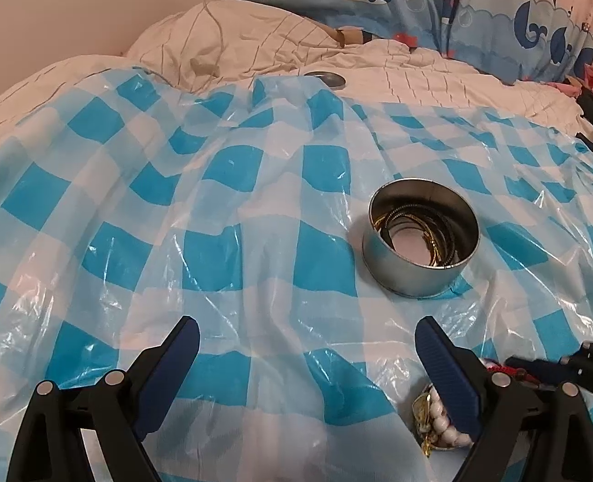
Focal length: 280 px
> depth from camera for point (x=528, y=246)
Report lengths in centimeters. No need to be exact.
About 21 cm from the camera.
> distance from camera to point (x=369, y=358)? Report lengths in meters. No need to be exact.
I'd say 0.18 m.
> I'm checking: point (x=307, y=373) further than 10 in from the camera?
No.
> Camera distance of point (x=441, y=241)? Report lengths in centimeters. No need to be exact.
About 25 cm.
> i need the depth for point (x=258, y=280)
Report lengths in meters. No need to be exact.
Roughly 0.21 m.
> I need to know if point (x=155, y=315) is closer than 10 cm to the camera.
No.
